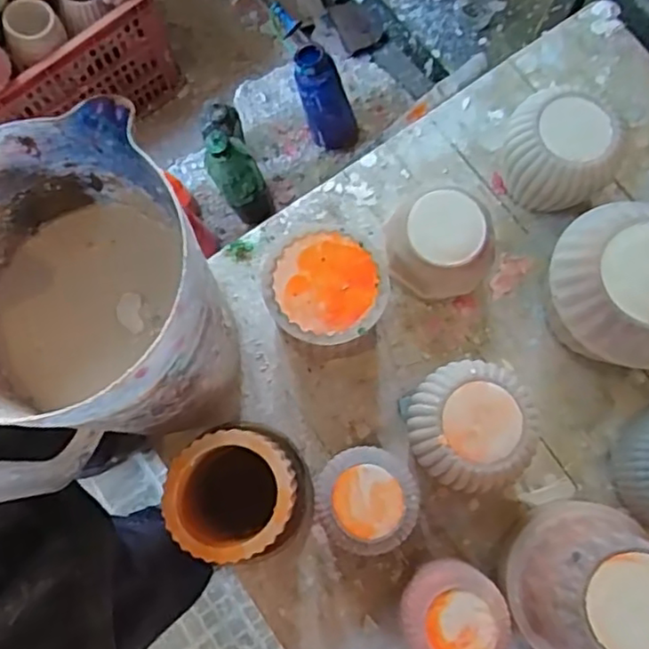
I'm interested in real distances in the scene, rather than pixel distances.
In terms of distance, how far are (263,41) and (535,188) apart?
1.08 metres

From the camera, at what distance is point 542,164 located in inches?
20.16

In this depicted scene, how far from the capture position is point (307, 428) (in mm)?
543

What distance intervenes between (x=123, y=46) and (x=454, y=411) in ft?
3.52

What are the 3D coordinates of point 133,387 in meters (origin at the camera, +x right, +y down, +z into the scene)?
(-0.096, 0.032, 0.322)

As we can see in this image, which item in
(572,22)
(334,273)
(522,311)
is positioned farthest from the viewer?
(572,22)

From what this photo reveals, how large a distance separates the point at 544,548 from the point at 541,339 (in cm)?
18.2

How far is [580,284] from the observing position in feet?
1.55

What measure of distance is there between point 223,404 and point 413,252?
201 mm

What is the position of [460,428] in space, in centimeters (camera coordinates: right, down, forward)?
(9.7, 7.5, 45.6)

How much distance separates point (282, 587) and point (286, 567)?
1.5 cm

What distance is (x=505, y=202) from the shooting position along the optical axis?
0.59m

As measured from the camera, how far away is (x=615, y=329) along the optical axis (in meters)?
0.47

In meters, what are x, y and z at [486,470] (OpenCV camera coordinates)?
(0.114, 0.103, 0.450)

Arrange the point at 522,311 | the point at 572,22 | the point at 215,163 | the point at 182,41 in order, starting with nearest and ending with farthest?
1. the point at 522,311
2. the point at 572,22
3. the point at 215,163
4. the point at 182,41

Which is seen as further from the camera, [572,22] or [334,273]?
[572,22]

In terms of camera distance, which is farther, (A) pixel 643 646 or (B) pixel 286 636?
(B) pixel 286 636

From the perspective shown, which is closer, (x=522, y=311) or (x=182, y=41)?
(x=522, y=311)

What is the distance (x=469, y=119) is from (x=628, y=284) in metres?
0.24

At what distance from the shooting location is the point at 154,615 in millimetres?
591

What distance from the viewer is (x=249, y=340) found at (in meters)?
0.56

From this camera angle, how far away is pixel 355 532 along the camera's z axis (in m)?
0.45

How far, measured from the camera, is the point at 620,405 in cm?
54.3
